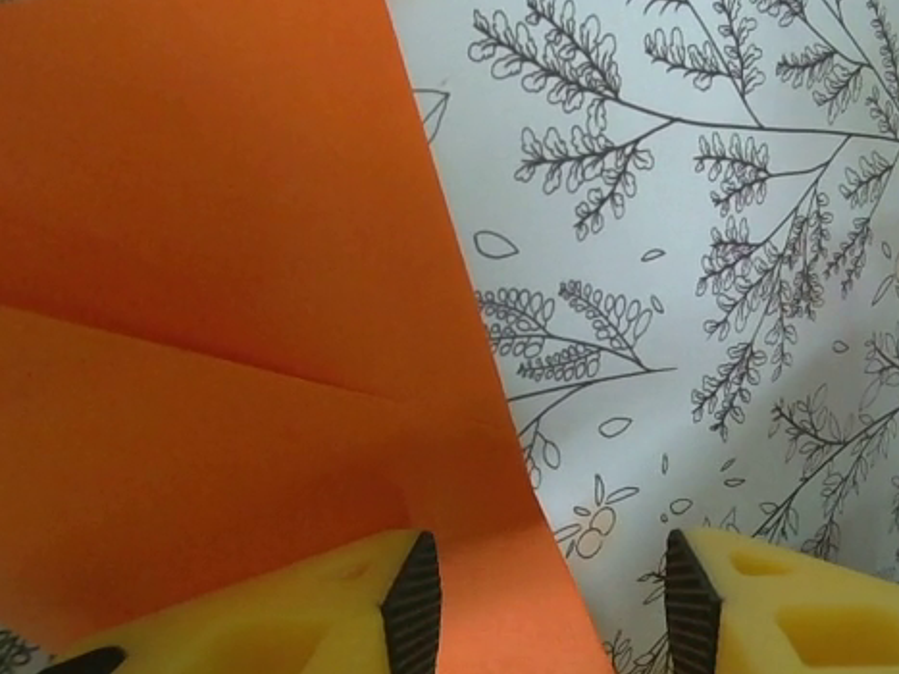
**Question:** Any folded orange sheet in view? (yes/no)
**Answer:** Yes.

